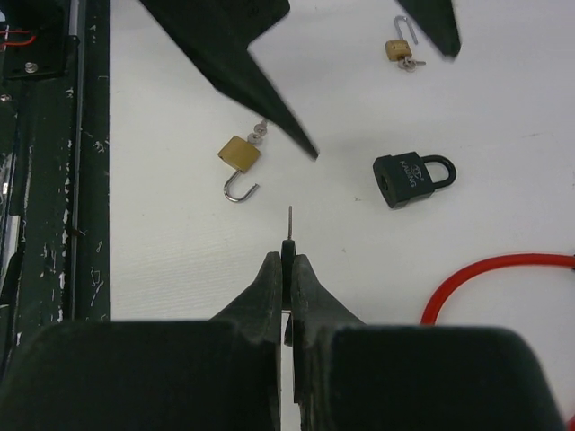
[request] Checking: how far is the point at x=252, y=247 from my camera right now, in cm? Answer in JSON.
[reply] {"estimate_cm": 36.3}
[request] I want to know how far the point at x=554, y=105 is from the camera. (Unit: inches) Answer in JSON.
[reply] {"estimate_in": 17.5}
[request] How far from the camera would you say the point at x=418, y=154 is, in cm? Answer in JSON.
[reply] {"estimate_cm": 38.4}
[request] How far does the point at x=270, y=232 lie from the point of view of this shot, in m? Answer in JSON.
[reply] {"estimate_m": 0.370}
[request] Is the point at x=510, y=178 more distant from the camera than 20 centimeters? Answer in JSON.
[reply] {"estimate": true}
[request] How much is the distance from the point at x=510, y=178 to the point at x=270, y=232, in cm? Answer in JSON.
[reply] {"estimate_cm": 28.4}
